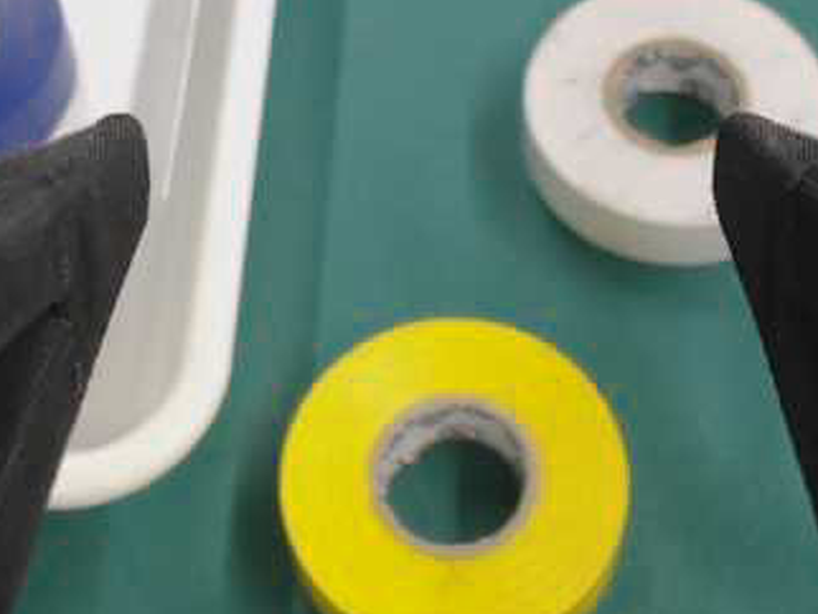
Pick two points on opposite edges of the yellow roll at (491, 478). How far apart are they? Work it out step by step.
Actual size ~ 7.4 cm
Opposite edges: (280, 478), (628, 478)
Size in pixels = 628 - 280 = 348 px
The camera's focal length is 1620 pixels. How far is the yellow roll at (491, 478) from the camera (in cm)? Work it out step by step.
Depth = focal length * actual size / size in pixels = 1620 * 7.4 / 348 = 34.4 cm
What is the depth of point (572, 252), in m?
0.401
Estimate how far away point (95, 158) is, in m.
0.146
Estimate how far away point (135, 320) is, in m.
0.392
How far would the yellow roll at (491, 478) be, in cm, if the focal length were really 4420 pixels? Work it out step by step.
Depth = focal length * actual size / size in pixels = 4420 * 7.4 / 348 = 94.0 cm
